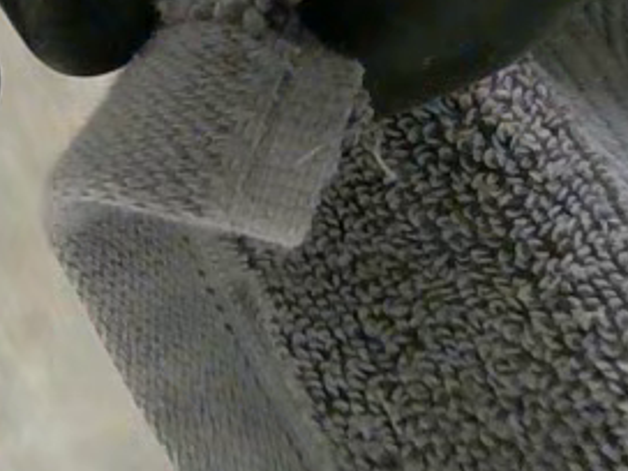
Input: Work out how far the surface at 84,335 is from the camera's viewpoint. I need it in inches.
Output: It's roughly 25.7 in from the lens.
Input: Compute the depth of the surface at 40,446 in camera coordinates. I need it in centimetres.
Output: The surface at 40,446 sits about 65.9 cm away.
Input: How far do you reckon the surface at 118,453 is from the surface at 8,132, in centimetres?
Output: I get 24.7 cm.
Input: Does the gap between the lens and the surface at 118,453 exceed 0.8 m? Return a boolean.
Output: false
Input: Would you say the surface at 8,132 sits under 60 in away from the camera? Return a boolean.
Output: true
